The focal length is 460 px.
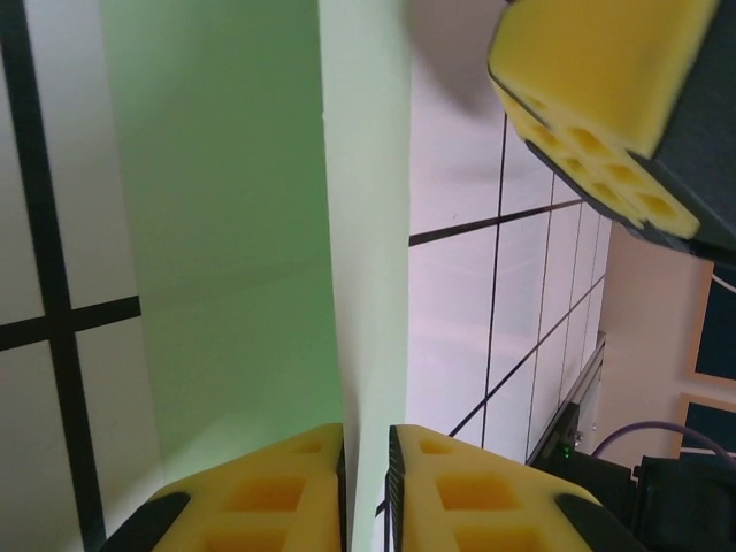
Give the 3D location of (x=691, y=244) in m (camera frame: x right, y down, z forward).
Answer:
(0.084, -0.009, 0.115)

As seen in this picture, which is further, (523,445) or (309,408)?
(523,445)

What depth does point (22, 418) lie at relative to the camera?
71 millimetres

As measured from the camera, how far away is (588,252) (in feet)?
1.47

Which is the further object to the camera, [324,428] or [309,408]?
[309,408]

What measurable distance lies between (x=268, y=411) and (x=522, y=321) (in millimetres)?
216

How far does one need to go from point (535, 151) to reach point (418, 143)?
0.136ft

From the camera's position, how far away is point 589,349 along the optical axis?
1.772 ft

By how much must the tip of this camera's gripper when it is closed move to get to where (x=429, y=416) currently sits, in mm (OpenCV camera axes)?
(26, 25, 102)

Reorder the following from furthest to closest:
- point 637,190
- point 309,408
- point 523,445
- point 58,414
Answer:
point 523,445, point 309,408, point 637,190, point 58,414

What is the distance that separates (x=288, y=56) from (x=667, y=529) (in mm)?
396

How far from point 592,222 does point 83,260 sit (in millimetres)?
462

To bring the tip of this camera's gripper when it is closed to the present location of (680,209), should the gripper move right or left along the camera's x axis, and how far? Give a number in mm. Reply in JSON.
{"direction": "right", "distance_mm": 65}

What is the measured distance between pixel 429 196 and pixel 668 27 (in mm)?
95

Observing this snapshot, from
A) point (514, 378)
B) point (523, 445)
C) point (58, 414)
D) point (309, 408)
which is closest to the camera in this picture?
point (58, 414)

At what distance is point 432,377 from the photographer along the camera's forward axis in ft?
0.64

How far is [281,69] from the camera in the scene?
0.10m

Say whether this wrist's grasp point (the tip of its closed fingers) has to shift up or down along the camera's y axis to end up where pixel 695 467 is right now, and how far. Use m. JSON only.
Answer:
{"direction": "down", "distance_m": 0.110}

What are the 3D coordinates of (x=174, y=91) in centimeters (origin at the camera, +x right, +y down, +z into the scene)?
(-3.6, -3.5, 8.4)

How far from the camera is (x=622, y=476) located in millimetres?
369

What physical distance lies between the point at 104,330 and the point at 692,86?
0.11m

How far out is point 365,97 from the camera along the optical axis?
11.9cm

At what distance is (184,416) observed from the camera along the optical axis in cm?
9.6

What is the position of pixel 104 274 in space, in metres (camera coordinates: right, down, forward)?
(-0.046, -0.001, 0.078)

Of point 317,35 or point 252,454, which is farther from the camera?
point 317,35

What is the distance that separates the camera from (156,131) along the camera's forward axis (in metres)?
0.08

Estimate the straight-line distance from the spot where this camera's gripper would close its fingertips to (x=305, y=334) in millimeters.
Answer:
39
